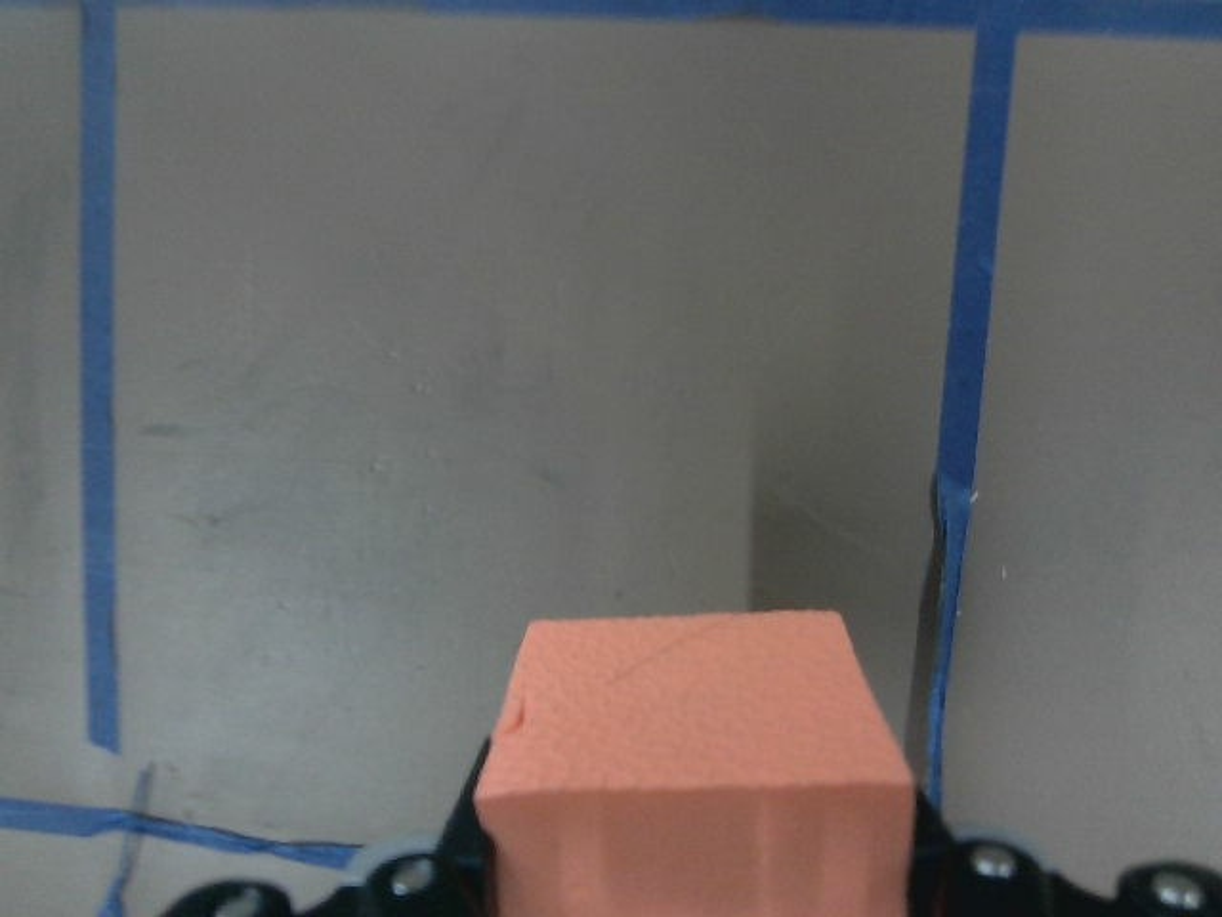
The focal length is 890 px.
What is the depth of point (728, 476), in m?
0.237
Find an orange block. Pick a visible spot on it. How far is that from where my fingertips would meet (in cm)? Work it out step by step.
Where the fingertips would meet: pixel (680, 780), depth ≈ 16.0 cm
Orange block: pixel (701, 765), depth ≈ 11.8 cm
Forward = object depth − fingertip depth = 11.8 − 16.0 = -4.2 cm
Right of the fingertips ≈ 0.0 cm
Down from the fingertips ≈ -1.7 cm
Distance = √(forward² + right² + down²) = √((-4.2)² + 0.0² + (-1.7)²) = 4.5 cm
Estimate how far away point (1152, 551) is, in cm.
22.9
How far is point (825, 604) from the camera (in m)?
0.238
